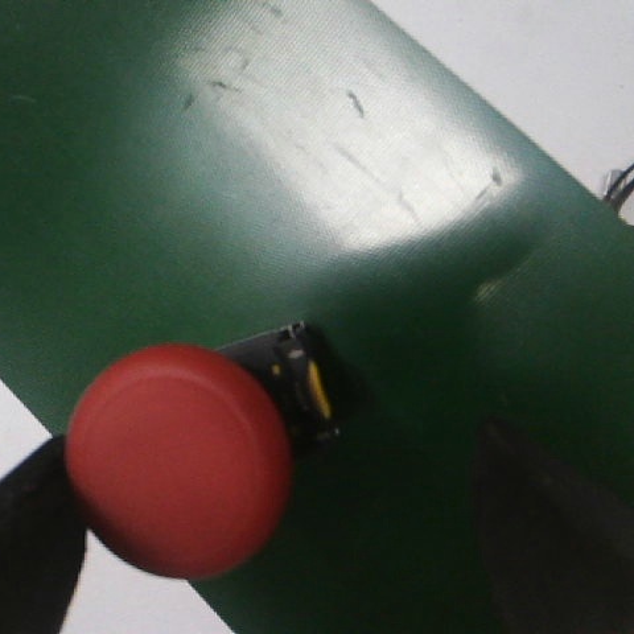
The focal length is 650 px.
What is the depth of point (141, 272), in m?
0.171
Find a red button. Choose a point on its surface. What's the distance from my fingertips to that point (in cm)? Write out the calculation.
Where the fingertips would meet: at (283, 479), depth ≈ 11.7 cm
Red button: at (178, 462), depth ≈ 9.6 cm
Forward = object depth - fingertip depth = 9.6 - 11.7 = -2.1 cm
Right of the fingertips ≈ -1.6 cm
Down from the fingertips ≈ -0.8 cm
Total distance = √(forward² + right² + down²) = √((-2.1)² + (-1.6)² + (-0.8)²) = 2.8 cm
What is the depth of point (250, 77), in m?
0.163
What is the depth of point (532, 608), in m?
0.094
